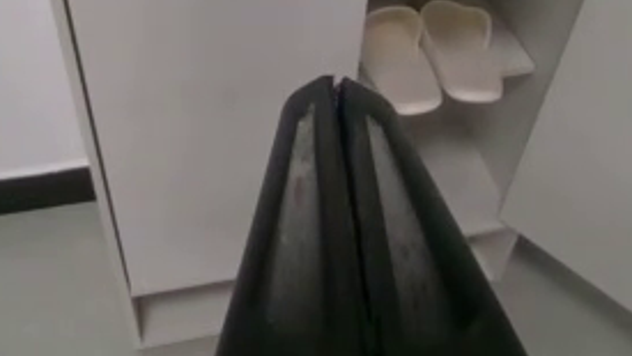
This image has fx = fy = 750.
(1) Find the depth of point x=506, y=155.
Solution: 110.2 cm
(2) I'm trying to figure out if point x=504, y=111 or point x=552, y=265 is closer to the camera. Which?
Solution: point x=504, y=111
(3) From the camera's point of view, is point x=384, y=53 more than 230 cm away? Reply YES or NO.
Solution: NO
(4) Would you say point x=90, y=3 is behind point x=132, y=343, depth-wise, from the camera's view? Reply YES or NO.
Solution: NO
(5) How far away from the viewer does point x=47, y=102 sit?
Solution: 111.3 cm
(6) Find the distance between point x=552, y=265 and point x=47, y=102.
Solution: 86.6 cm
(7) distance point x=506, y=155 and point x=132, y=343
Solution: 62.1 cm
